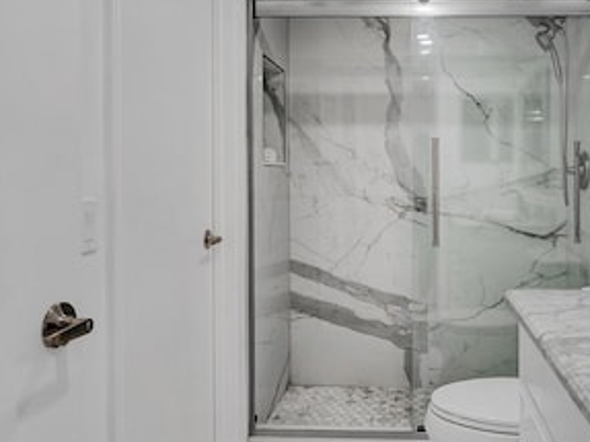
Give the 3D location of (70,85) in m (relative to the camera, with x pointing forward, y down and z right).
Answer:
(1.10, -0.23, -0.36)

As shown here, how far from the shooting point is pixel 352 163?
11.2ft

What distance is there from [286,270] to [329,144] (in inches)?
28.0

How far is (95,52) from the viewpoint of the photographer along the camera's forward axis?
5.04ft

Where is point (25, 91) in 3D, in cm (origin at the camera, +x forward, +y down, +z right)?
(97, -19, -38)

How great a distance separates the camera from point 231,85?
260 centimetres

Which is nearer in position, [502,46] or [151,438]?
[151,438]

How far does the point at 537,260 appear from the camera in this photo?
2626 millimetres

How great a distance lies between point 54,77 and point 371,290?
8.62ft

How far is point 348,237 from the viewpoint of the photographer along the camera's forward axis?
3.47 m

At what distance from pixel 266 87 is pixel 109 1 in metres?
1.49

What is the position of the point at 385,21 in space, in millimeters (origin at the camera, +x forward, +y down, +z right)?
(3210, -1029, 471)

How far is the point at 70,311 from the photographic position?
1102 millimetres

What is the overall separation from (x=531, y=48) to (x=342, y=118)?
112 cm

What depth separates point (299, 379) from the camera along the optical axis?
3.59m

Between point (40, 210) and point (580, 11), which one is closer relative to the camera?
point (40, 210)

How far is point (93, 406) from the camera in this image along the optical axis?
62.7 inches

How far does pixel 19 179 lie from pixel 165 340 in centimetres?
128

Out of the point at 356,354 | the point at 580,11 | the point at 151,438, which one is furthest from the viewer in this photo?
the point at 356,354

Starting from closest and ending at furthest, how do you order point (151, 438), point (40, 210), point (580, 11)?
point (40, 210) < point (151, 438) < point (580, 11)

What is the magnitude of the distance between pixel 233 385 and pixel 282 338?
2.52ft

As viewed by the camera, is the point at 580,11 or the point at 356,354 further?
the point at 356,354

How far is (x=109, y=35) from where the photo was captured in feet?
5.24
